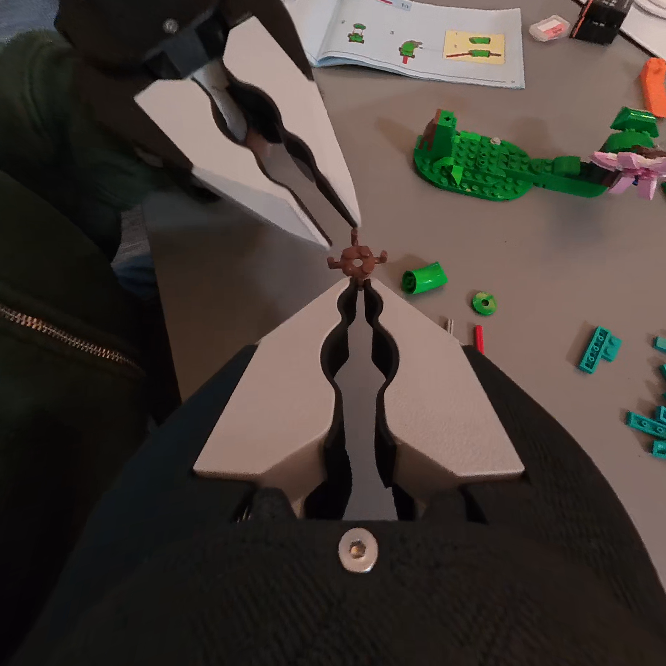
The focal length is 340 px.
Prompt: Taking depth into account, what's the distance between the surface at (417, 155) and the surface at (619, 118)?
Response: 5.4 inches.

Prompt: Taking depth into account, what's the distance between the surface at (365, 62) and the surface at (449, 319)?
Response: 10.3 inches.

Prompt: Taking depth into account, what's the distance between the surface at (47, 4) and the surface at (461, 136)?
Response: 98.5 inches.

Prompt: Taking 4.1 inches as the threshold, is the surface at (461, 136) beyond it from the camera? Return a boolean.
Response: True

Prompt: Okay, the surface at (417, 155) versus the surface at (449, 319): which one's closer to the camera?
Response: The surface at (449, 319).

